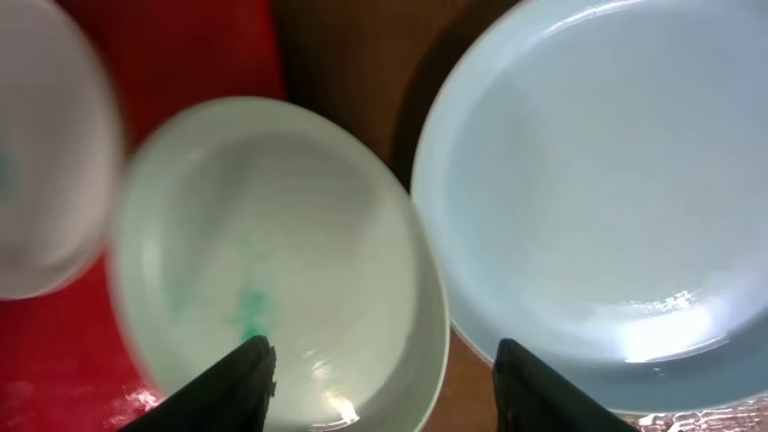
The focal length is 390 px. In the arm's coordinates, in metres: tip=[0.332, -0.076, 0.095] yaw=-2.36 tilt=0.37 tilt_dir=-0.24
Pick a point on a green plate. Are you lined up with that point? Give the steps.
Green plate: pixel (277, 264)
Spot straight below the gripper: (420, 265)
Error right in the picture ≈ -0.078 m
Error up in the picture ≈ -0.006 m
Picture right, in the arm's axes = (cos(yaw), sin(yaw)) = (cos(-2.36), sin(-2.36)) = (-0.710, -0.704)
Picture up, in the arm's axes = (-sin(yaw), cos(yaw)) = (0.704, -0.710)
Move = error right × picture right + error up × picture up = -0.078 × (-0.710, -0.704) + (-0.006) × (0.704, -0.710) = (0.051, 0.059) m
New position = tip + move = (0.332, -0.076) + (0.051, 0.059) = (0.383, -0.017) m
Distance to move = √(0.051² + 0.059²) = 0.078 m
Lined up (within 0.02 m)? 0.078 ≥ 0.02, so no
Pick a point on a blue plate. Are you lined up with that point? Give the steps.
Blue plate: pixel (600, 180)
Spot straight below the gripper: (420, 265)
Error right in the picture ≈ 0.080 m
Error up in the picture ≈ 0.041 m
Picture right, in the arm's axes = (cos(yaw), sin(yaw)) = (cos(-2.36), sin(-2.36)) = (-0.710, -0.704)
Picture up, in the arm's axes = (-sin(yaw), cos(yaw)) = (0.704, -0.710)
Move = error right × picture right + error up × picture up = 0.080 × (-0.710, -0.704) + 0.041 × (0.704, -0.710) = (-0.028, -0.085) m
New position = tip + move = (0.332, -0.076) + (-0.028, -0.085) = (0.304, -0.161) m
Distance to move = √((-0.028)² + (-0.085)²) = 0.089 m
Lined up (within 0.02 m)? 0.089 ≥ 0.02, so no
